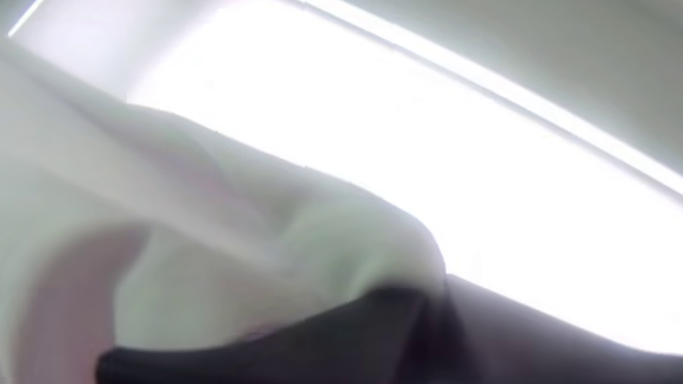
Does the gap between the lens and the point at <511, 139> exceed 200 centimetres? Nope
